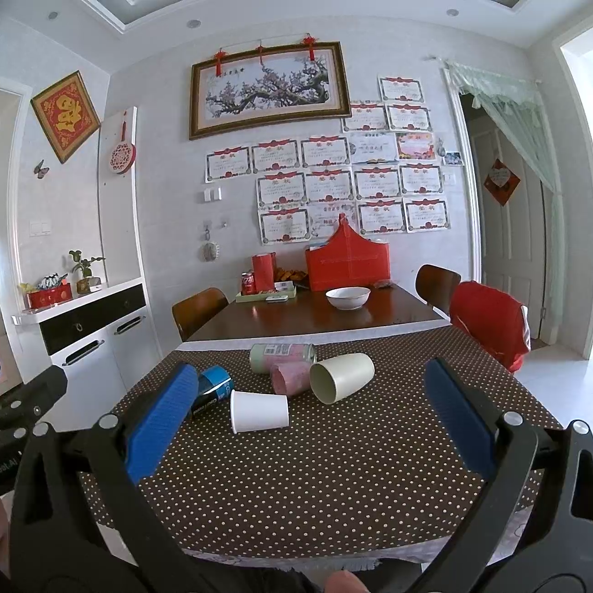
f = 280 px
Looking at the pink cup at (290, 377) and the white paper cup at (258, 410), the camera sits closer to the white paper cup.
The real-world length of the cream cup at (340, 377) comes to approximately 12.2 centimetres.
The scene depth at the cream cup at (340, 377) is 44.8 centimetres.
